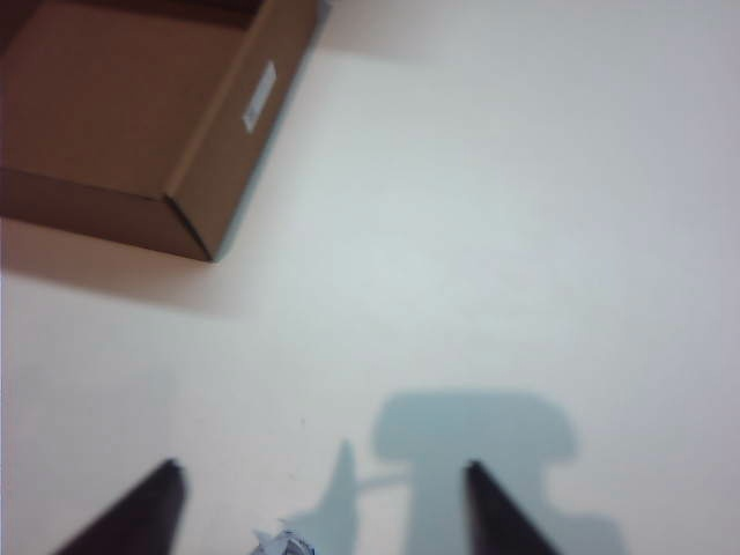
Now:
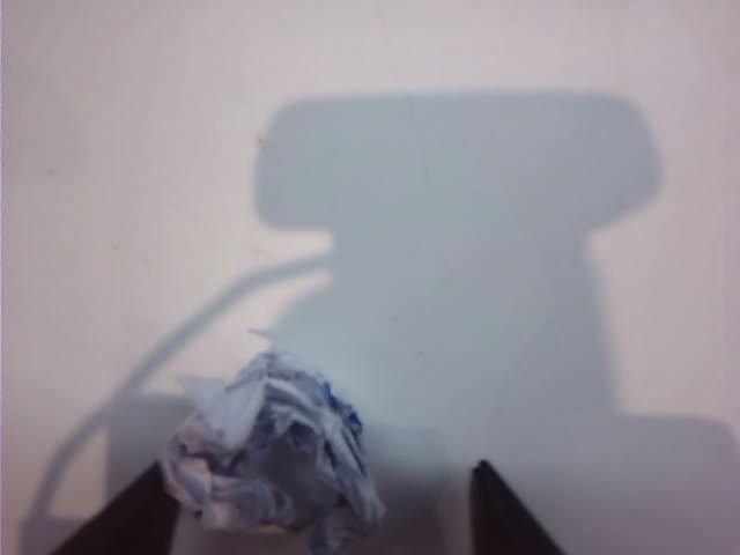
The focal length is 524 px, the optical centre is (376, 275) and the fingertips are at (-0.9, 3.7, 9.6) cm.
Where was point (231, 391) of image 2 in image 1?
[272, 541]
